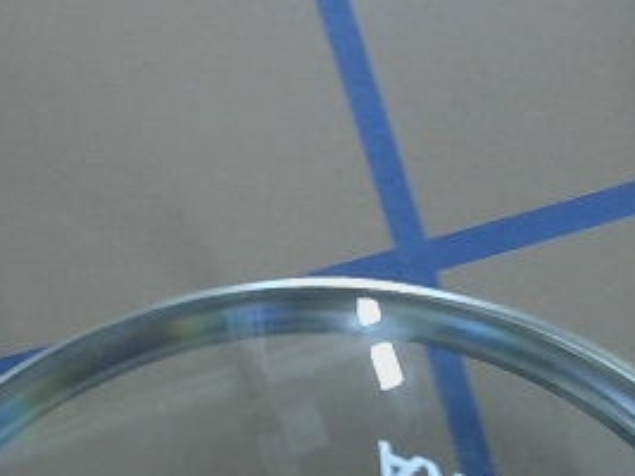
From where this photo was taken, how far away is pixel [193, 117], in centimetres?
33

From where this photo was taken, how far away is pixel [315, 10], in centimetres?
34

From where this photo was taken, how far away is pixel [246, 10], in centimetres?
34

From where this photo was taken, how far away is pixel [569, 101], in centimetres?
35

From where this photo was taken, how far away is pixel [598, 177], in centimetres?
34

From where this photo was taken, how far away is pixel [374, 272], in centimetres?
33

